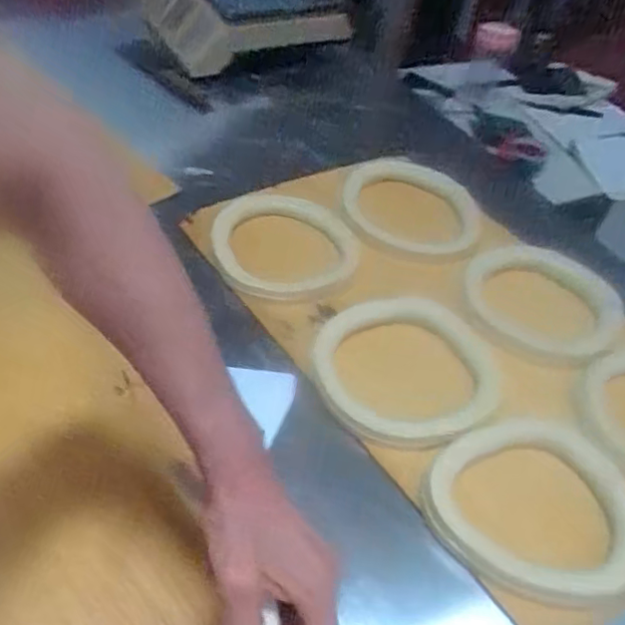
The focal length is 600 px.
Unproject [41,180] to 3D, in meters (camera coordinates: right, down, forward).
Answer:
(-0.132, -0.064, 0.287)

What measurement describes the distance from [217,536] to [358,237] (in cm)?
69.4

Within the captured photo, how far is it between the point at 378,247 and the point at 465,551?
509 mm

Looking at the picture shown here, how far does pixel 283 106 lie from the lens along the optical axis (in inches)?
55.70

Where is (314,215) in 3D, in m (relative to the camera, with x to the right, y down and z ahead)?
(-0.001, -0.152, 0.989)

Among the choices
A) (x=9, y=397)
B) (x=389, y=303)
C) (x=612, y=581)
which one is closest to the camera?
(x=612, y=581)

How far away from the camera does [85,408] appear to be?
0.64 metres

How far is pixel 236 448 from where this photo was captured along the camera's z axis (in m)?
0.36

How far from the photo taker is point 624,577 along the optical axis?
541 mm

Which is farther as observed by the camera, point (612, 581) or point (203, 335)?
point (612, 581)

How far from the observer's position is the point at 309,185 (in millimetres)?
1079

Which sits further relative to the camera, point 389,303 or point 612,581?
point 389,303

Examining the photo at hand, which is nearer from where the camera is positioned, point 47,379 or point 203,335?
point 203,335

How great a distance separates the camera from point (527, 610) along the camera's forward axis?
1.758 feet

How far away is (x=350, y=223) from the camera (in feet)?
3.17

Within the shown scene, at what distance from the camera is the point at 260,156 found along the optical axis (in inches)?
54.36

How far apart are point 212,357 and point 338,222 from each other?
632mm

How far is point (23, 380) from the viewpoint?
616 millimetres

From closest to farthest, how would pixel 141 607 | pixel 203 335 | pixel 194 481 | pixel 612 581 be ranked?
pixel 203 335
pixel 194 481
pixel 141 607
pixel 612 581

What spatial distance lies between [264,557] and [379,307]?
0.53 m

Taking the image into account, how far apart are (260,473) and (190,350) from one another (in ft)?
0.29

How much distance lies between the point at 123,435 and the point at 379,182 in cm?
75.7

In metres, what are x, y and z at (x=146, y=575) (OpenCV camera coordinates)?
(-0.148, 0.233, 0.499)
